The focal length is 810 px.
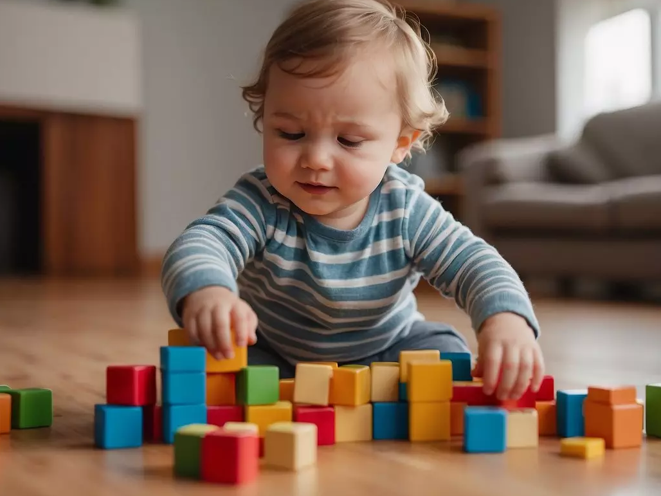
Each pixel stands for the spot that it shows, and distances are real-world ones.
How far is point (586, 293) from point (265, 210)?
2943 mm

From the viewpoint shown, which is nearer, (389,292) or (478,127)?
(389,292)

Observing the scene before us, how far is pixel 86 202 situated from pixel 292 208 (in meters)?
4.09

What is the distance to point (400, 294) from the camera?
1099mm

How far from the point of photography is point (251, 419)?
783 millimetres

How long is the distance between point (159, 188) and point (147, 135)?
0.35 m

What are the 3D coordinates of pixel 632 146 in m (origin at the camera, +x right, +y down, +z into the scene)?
(1.34, -0.45, 3.61)

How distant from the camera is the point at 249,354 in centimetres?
118

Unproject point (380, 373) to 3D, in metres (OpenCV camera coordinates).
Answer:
(0.05, 0.13, 0.84)

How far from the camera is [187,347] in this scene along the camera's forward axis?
76cm

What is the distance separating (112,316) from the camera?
2.31 metres

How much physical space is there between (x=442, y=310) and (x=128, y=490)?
2.08 meters

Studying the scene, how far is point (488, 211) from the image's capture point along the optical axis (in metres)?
3.62

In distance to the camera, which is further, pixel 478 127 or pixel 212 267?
pixel 478 127

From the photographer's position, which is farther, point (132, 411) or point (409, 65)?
point (409, 65)

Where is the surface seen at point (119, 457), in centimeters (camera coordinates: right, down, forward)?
(-19, 19, 74)

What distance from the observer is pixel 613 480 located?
684mm

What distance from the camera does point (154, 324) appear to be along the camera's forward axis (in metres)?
2.11

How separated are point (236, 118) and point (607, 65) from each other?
7.68ft

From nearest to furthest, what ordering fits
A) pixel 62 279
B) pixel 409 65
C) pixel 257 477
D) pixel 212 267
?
pixel 257 477
pixel 212 267
pixel 409 65
pixel 62 279

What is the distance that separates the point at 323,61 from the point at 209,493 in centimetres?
51

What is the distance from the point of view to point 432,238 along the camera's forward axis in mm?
1042

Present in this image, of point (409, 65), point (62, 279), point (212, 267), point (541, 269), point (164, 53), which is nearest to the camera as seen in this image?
point (212, 267)
